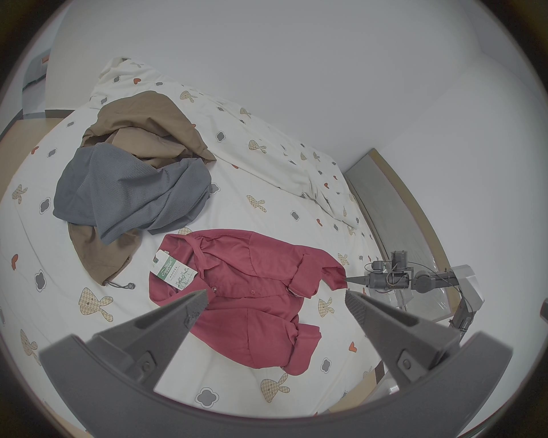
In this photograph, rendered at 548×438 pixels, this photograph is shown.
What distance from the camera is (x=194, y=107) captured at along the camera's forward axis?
51.4 cm

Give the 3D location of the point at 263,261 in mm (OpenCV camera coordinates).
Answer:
(-25, 103, 359)

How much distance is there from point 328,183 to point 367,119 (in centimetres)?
71.4

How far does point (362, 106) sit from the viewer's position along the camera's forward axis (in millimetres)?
841

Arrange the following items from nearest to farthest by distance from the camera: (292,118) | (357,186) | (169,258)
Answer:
(169,258), (292,118), (357,186)

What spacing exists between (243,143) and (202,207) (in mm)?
360

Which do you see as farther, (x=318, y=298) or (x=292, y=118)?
(x=292, y=118)

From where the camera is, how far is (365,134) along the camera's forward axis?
105.4 centimetres

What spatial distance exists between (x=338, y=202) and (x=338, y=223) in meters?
0.114

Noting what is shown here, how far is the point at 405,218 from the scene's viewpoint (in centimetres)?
86.8

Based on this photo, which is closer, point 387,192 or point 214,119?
point 214,119

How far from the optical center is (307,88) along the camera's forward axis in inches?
28.66

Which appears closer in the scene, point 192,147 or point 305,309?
point 192,147

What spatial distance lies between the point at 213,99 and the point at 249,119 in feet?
0.770

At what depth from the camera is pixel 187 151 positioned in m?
0.315

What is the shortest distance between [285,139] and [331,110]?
427mm

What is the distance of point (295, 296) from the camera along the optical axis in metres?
0.360

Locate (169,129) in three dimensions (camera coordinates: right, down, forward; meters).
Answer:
(-0.238, -0.207, 0.260)

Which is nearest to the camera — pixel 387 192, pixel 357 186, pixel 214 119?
pixel 214 119

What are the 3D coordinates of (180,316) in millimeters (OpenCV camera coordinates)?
(-49, 51, 61)

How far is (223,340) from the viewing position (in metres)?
0.213

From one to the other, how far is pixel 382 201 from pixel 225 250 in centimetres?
125.6

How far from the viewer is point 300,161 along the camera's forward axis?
831 mm
